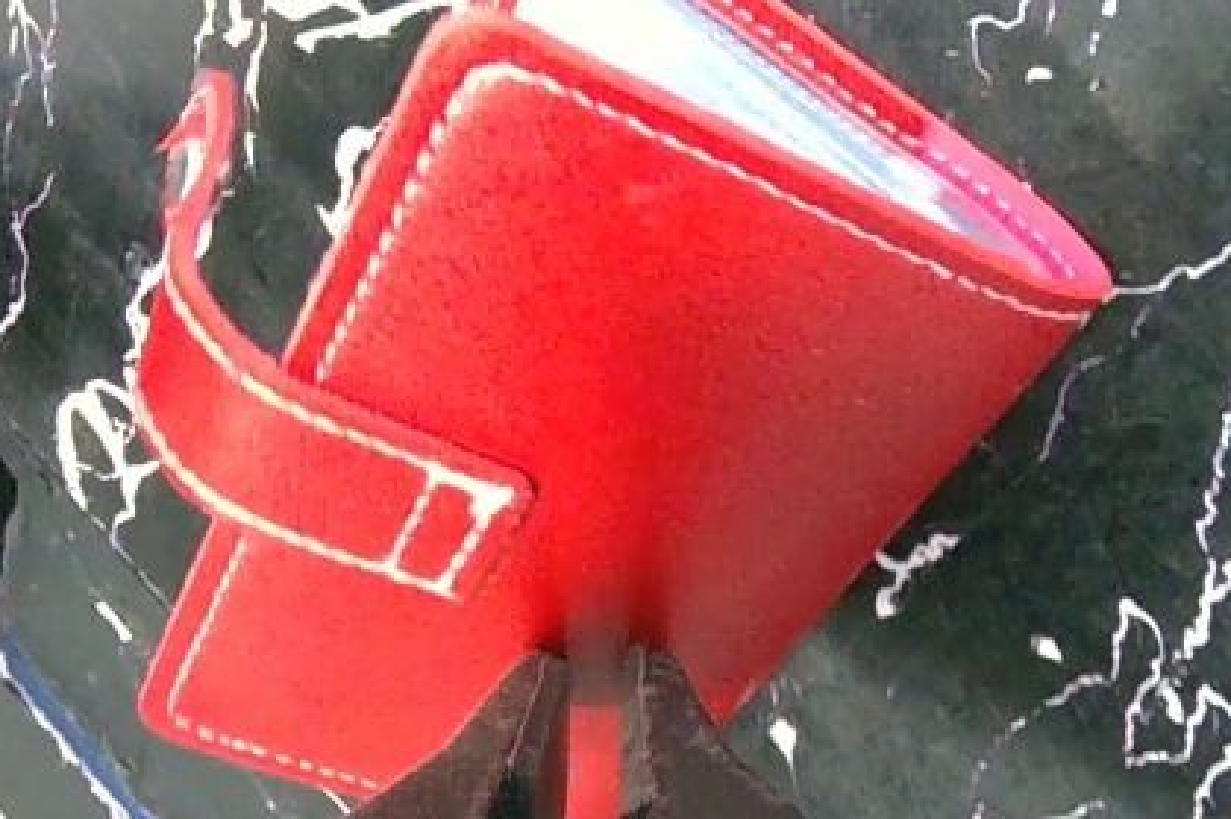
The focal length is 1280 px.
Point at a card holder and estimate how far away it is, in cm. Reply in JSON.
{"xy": [691, 306], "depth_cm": 11.4}
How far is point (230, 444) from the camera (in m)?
0.122
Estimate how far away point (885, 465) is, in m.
0.129
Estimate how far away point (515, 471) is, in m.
0.126
